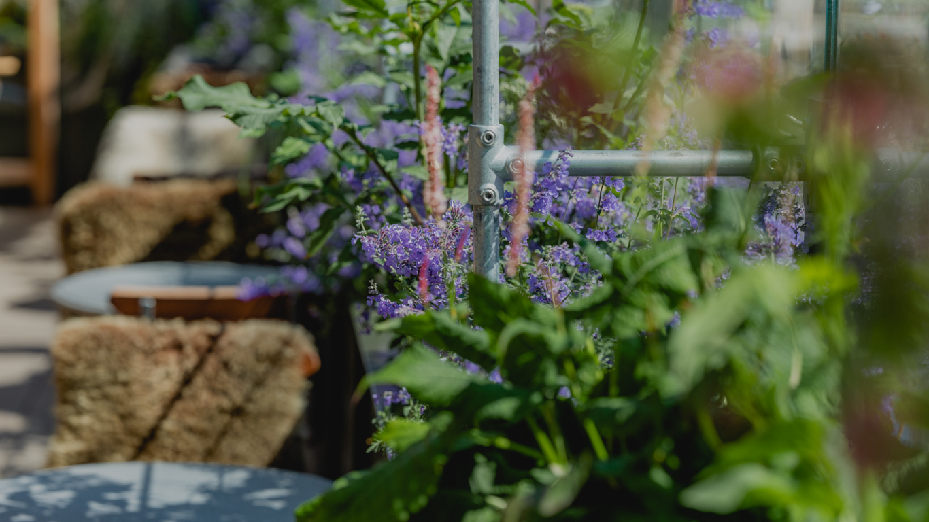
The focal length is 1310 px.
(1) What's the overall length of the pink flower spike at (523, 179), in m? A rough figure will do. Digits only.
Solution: 0.2
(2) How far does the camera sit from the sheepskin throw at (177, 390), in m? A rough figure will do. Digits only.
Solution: 2.3
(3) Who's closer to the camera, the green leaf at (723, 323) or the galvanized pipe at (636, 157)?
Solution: green leaf
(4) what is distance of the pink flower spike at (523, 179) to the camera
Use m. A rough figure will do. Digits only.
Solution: 1.4
